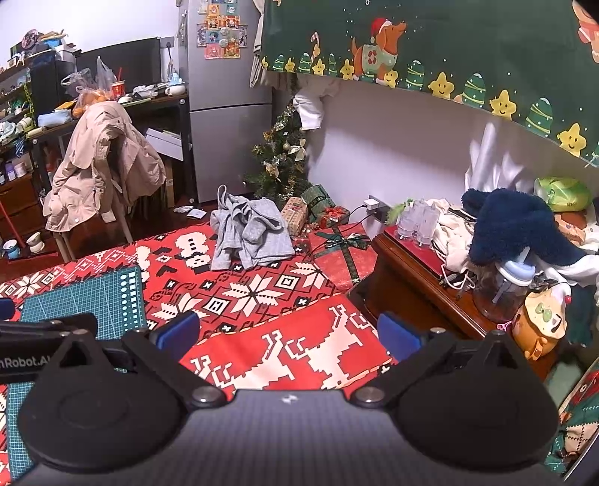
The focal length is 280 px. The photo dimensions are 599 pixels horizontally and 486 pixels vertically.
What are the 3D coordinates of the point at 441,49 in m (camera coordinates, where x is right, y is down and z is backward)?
(0.383, -0.499, -0.489)

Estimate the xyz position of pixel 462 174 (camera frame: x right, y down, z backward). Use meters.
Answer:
(0.533, -0.225, -0.717)

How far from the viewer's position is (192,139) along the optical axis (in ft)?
4.76

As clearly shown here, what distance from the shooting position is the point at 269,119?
1.58 meters

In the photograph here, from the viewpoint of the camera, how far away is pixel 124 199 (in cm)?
109.2

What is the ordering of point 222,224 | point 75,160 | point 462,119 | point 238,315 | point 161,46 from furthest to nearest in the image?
point 161,46 > point 75,160 > point 462,119 > point 222,224 > point 238,315

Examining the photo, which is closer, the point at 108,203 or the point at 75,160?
the point at 75,160

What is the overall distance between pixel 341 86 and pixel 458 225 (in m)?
0.85

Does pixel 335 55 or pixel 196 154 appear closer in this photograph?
pixel 335 55

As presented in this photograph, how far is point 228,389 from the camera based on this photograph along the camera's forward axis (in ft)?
1.04

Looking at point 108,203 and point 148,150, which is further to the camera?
point 148,150

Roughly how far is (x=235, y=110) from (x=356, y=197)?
864 mm

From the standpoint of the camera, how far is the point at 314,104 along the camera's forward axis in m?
1.19

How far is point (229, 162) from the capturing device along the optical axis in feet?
5.36

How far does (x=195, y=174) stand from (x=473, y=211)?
1.49 meters

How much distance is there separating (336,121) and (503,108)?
0.86 meters

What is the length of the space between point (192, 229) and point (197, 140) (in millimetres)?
1073

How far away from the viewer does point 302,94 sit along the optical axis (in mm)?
1191

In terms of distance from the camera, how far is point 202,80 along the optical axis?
50.05 inches

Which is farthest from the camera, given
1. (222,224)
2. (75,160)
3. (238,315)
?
(75,160)

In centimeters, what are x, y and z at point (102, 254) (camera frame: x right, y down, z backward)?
(-42.3, 1.5, -53.3)

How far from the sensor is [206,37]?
3.695 ft

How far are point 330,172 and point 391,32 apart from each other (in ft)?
2.73
